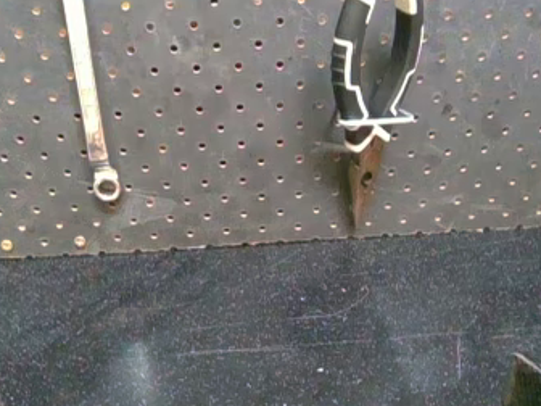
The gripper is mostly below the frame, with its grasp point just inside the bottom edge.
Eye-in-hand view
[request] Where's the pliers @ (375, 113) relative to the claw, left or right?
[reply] right
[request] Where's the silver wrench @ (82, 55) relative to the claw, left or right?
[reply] left
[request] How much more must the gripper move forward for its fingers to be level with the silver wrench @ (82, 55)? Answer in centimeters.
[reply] around 24 cm
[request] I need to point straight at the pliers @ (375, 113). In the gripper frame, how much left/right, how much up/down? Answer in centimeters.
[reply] right 7 cm; down 2 cm
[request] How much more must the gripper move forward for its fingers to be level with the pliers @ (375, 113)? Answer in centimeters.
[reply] around 24 cm
